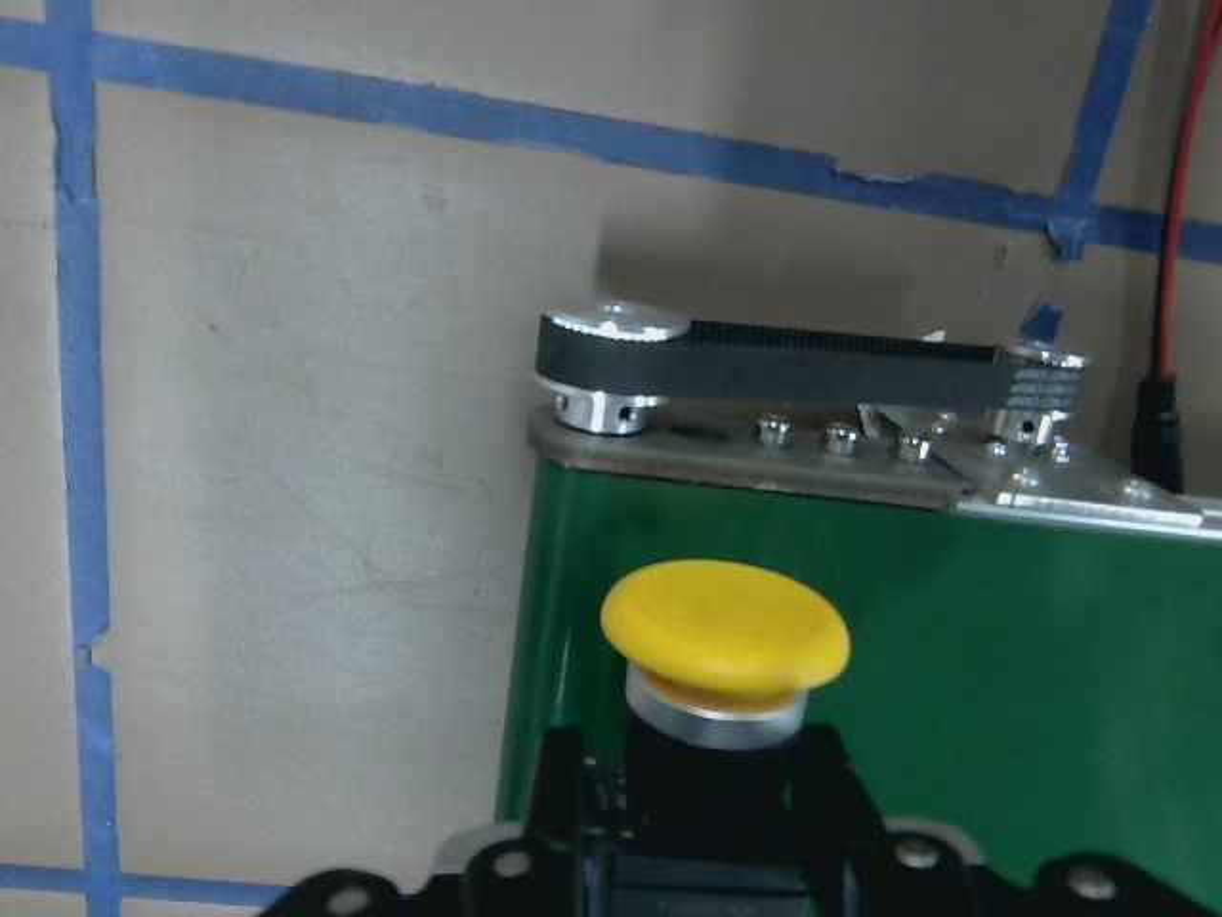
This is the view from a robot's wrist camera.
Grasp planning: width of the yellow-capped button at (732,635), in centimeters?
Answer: 3.9cm
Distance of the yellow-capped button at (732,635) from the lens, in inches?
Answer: 5.5in
